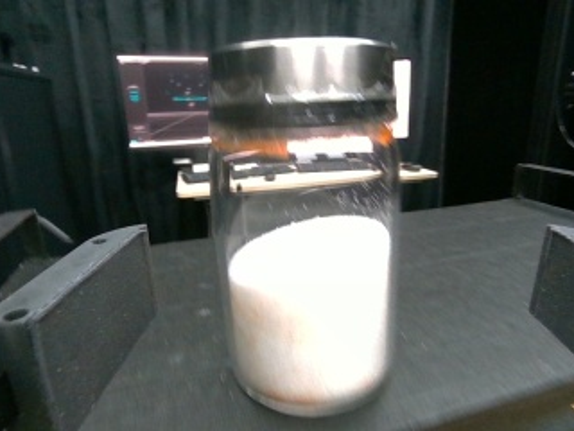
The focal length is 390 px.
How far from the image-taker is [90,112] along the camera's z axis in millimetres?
1923

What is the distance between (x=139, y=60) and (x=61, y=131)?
0.551m

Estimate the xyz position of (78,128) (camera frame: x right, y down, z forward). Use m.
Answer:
(-1.013, -0.423, 1.927)

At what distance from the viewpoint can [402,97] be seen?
192.1cm

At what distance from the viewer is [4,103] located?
52.31 inches

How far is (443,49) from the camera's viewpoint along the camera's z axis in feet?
7.127

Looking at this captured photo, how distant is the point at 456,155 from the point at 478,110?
21.4 cm

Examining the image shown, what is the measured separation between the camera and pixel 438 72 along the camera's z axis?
2.193 meters

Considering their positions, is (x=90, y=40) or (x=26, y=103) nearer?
(x=26, y=103)

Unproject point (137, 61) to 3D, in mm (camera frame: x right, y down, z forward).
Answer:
(-651, -669, 1719)

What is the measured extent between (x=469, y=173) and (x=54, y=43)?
1942 millimetres

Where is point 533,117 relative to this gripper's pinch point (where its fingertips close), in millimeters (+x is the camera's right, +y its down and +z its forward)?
(797, -330, 1128)

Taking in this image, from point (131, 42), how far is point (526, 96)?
5.705ft

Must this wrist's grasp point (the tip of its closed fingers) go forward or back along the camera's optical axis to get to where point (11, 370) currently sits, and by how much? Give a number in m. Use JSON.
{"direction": "back", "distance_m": 0.052}

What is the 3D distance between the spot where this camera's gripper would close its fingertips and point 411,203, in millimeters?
2273

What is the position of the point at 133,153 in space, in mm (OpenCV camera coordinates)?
(-776, -314, 2008)

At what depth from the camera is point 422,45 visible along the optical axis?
2.174 m

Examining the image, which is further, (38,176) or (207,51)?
(207,51)

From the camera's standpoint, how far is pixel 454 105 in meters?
1.536

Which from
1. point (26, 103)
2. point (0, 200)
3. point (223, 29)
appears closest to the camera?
point (0, 200)

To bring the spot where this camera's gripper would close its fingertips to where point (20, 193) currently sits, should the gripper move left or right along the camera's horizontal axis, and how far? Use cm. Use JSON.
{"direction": "left", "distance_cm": 92.7}

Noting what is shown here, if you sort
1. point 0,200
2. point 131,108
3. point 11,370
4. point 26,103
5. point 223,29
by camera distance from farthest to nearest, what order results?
point 223,29 > point 131,108 > point 26,103 > point 0,200 > point 11,370

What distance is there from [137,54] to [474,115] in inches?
56.32

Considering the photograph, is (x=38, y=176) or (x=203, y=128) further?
(x=203, y=128)

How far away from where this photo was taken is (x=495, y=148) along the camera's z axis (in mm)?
1410

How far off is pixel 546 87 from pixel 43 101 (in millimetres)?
1931

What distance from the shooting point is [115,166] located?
2.000 meters
